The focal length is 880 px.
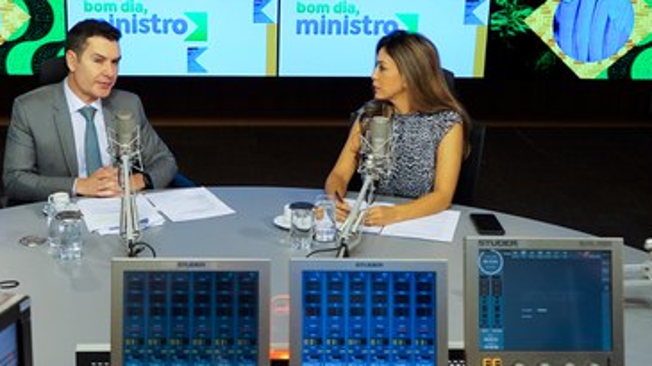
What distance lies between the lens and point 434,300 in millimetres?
1672

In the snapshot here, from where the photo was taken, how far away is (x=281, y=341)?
6.30 feet

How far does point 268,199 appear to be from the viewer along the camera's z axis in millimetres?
3005

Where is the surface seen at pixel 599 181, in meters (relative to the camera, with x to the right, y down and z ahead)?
(1.75, -0.02, 5.88)

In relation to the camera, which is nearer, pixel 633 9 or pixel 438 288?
pixel 438 288

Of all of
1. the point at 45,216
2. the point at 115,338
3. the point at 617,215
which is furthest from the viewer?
the point at 617,215

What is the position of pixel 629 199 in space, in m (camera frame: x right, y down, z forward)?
(1.83, 0.09, 5.56)

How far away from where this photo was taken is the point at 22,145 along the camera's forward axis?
309cm

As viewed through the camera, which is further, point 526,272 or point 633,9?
point 633,9

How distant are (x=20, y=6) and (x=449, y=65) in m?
2.92

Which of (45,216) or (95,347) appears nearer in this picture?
(95,347)

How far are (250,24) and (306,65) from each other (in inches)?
19.1

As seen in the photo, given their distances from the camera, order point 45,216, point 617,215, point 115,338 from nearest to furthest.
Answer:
point 115,338 < point 45,216 < point 617,215

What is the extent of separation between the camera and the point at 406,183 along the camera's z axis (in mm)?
3260

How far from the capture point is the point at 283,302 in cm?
223

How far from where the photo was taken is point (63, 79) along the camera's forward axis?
3.59 m

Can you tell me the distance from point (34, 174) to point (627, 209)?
363 centimetres

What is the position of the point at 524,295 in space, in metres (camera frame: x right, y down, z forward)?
(0.37, 0.21, 1.71)

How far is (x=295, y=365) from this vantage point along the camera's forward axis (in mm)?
1646

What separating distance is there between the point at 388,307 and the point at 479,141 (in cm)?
179

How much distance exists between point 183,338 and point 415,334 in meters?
0.43

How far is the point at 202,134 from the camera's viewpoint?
6.59m

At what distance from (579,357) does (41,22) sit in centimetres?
477
